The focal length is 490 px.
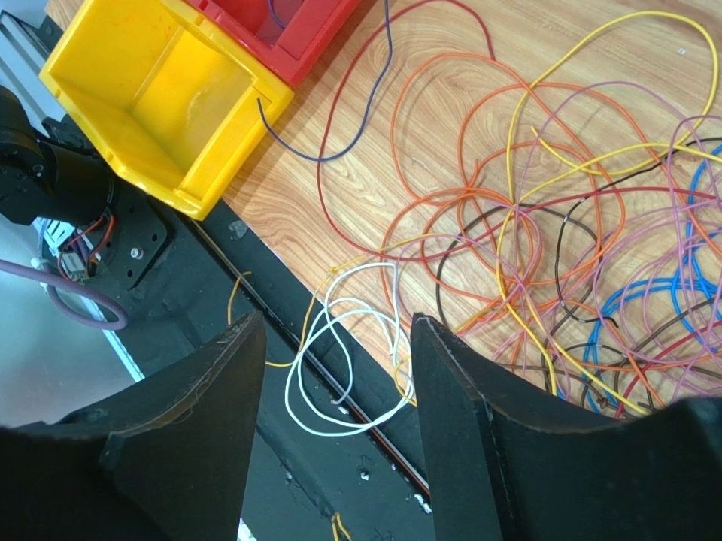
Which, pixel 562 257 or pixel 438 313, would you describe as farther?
pixel 438 313

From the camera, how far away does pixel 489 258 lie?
0.30 m

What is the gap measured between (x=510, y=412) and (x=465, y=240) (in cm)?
23.7

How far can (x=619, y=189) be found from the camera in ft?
0.85

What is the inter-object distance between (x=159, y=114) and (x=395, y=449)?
34.6 centimetres

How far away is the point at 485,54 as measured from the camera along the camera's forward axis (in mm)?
315

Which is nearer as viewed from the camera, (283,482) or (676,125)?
(676,125)

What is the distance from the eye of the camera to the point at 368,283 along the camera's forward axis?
332mm

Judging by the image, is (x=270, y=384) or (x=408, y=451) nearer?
(x=408, y=451)

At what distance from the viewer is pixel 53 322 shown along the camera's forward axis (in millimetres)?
457

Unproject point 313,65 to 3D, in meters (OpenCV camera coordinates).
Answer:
(-0.037, -0.156, 0.367)

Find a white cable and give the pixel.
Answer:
[348, 349]

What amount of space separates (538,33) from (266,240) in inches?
9.00

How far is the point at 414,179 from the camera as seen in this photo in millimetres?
326

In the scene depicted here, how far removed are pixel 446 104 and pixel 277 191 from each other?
138 mm

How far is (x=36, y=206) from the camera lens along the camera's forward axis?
358mm

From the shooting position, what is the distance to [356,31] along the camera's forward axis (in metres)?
0.36

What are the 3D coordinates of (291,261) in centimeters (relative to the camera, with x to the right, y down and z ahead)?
(-5.2, -0.6, 35.7)
